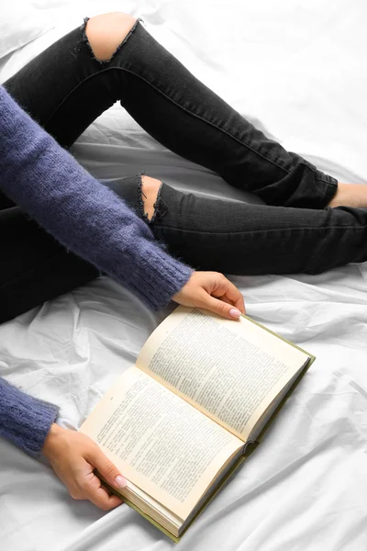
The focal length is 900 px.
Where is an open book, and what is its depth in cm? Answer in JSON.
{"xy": [192, 410], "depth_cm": 106.8}
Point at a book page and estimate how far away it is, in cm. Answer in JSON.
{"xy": [221, 365], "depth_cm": 107.2}
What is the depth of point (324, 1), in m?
1.397
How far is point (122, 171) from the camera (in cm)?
129.1
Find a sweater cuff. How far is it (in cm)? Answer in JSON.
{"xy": [159, 276], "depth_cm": 111.9}
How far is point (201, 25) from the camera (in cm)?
138.8
